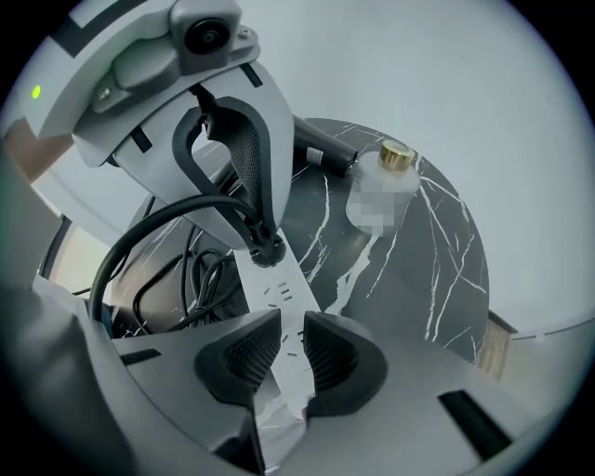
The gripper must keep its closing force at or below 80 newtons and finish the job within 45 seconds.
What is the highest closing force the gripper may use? The gripper may use at most 80 newtons of closing force.
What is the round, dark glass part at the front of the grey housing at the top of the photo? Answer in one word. Lens
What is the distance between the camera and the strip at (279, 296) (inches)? 4.8
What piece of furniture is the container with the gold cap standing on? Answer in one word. Table
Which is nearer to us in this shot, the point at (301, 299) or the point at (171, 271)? point at (301, 299)
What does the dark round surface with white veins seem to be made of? It seems to be made of black marble or a marble-look material.
